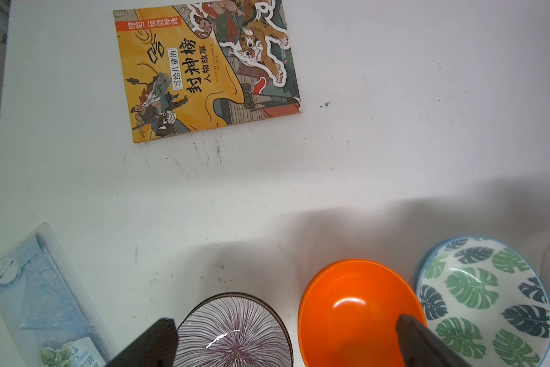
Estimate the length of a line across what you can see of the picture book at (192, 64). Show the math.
Actual size ≈ 23.0 cm
Edge pixels: (123, 76), (291, 49)
Size in pixels = √((291 − 123)² + (76 − 49)²) = 170 px
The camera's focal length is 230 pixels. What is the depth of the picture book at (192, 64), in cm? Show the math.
Distance = focal length × actual size ÷ size in pixels = 230 × 23.0 ÷ 170 = 31.1 cm
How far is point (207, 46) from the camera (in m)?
0.320
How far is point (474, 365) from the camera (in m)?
0.217
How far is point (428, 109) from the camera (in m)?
0.319
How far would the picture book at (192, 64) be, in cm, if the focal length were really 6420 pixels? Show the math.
Distance = focal length × actual size ÷ size in pixels = 6420 × 23.0 ÷ 170 = 868.6 cm
